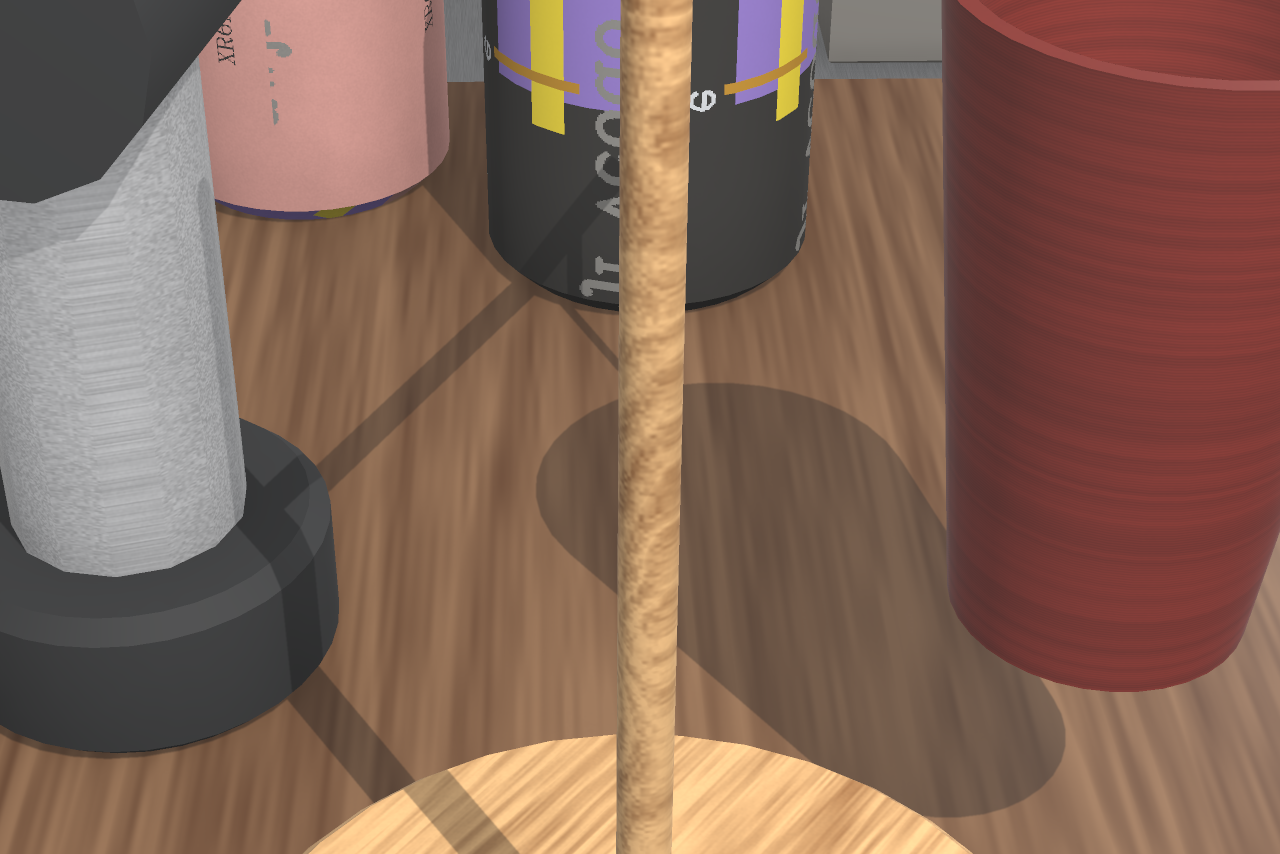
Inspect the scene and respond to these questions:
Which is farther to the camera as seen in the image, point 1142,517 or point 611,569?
point 611,569

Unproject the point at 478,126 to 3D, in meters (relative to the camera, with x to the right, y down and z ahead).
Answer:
(-0.049, -0.092, 0.677)

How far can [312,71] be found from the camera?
23.47 inches

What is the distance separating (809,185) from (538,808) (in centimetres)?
28.1

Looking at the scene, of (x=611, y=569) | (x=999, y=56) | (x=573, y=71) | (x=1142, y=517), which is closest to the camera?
(x=999, y=56)

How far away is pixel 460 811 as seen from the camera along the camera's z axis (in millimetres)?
414

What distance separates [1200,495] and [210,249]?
19.0cm

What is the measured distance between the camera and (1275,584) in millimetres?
495

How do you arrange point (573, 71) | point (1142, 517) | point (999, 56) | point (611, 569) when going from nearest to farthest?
1. point (999, 56)
2. point (1142, 517)
3. point (611, 569)
4. point (573, 71)

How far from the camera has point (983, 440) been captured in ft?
1.149

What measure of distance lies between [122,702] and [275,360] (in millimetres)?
151

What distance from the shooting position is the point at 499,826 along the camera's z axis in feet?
1.349

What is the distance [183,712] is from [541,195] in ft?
0.618

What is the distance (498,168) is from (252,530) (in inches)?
6.56

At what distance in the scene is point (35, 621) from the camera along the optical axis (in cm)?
42.8

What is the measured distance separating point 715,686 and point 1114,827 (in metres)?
0.087

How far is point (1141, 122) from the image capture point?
0.298 metres

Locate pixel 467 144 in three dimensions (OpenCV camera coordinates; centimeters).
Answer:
(-5.2, -8.5, 66.7)

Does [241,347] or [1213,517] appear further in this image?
[241,347]

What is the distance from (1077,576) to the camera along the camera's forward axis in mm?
352

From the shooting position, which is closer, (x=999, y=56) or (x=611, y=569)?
(x=999, y=56)

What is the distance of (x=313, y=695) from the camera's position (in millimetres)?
462

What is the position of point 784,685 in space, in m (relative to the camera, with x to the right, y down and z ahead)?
(0.030, 0.054, 0.466)
